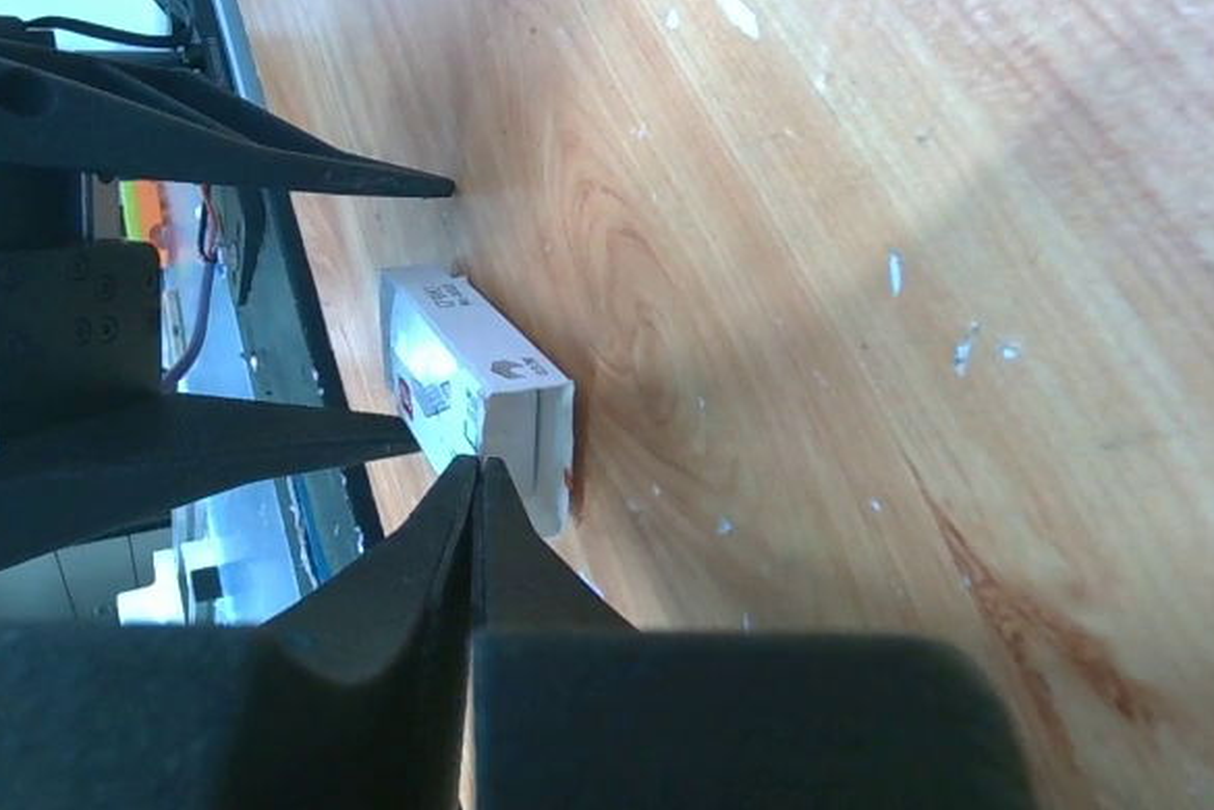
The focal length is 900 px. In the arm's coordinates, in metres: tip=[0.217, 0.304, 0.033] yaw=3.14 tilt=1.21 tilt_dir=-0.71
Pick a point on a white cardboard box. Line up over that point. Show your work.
White cardboard box: at (482, 395)
Where the gripper would land: (563, 461)
Offset right in the image ≈ 0.000 m
Offset up in the image ≈ 0.014 m
Image right, in the arm's axes = (cos(yaw), sin(yaw)) = (cos(3.14), sin(3.14)) = (-1.000, 0.002)
Image up, in the arm's axes = (-sin(yaw), cos(yaw)) = (-0.002, -1.000)
Move = offset right × image right + offset up × image up = 0.000 × (-1.000, 0.002) + 0.014 × (-0.002, -1.000) = (0.000, -0.014) m
Goal = tip + move = (0.217, 0.304) + (0.000, -0.014) = (0.217, 0.290) m
Length of the move = √(0.000² + (-0.014)²) = 0.014 m
Already lined up (within 0.02 m)? 0.014 < 0.02, so yes
